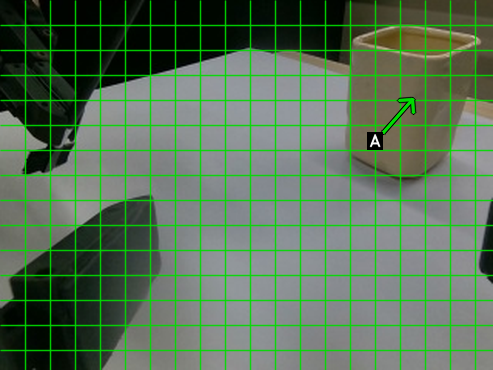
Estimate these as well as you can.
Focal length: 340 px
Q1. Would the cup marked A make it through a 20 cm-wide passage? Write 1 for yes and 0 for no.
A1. 1

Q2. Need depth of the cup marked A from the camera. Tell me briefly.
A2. About 24.7 cm.

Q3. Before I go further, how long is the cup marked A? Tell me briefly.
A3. Approximately 13.7 cm.

